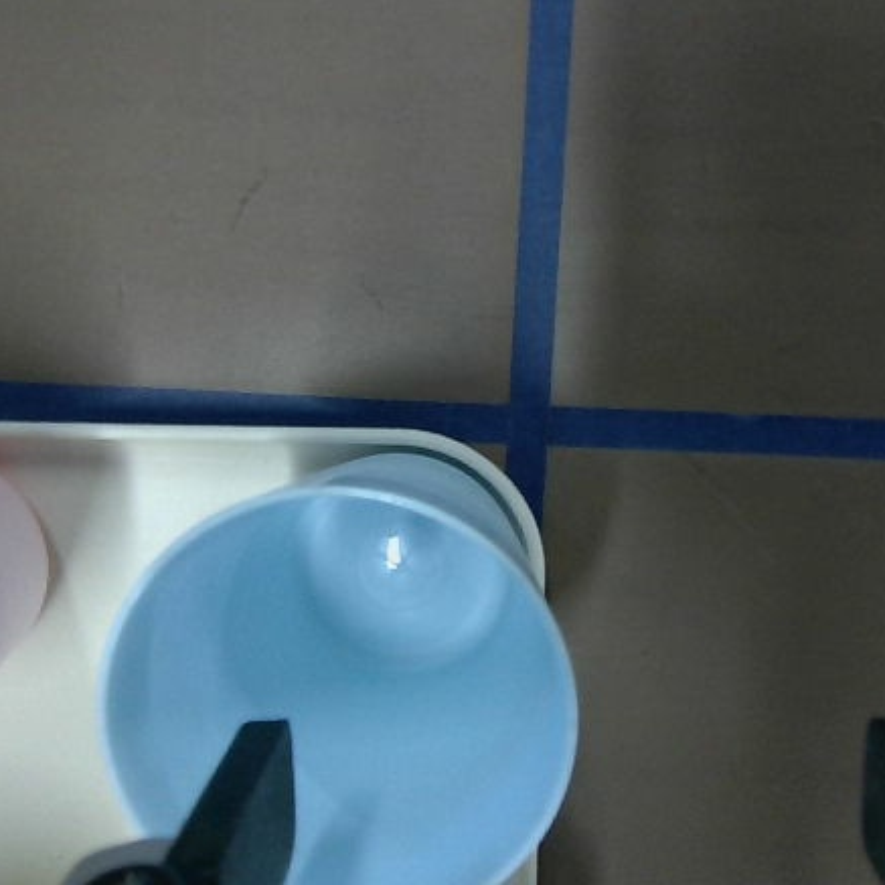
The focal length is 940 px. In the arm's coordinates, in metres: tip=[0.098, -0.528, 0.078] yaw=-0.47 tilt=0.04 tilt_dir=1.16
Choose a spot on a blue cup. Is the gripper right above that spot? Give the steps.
Blue cup: pixel (363, 606)
Where the gripper would land: (586, 727)
Offset right in the image ≈ -0.051 m
Offset up in the image ≈ 0.002 m
Image right, in the arm's axes = (cos(yaw), sin(yaw)) = (cos(-0.47), sin(-0.47)) = (0.892, -0.453)
Image up, in the arm's axes = (-sin(yaw), cos(yaw)) = (0.453, 0.892)
Move = offset right × image right + offset up × image up = -0.051 × (0.892, -0.453) + 0.002 × (0.453, 0.892) = (-0.045, 0.025) m
Target = tip + move = (0.098, -0.528) + (-0.045, 0.025) = (0.053, -0.503) m
Distance to move = √((-0.045)² + 0.025²) = 0.051 m
Lined up (within 0.02 m)? 0.051 ≥ 0.02, so no
